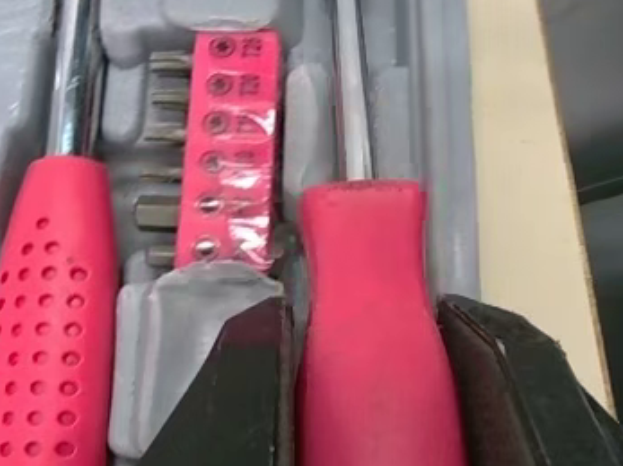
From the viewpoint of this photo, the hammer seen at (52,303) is 11.2 cm away.
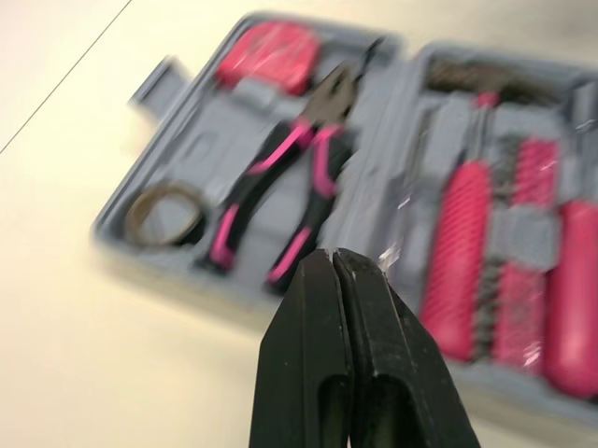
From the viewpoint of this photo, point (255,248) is 18.7 cm away.
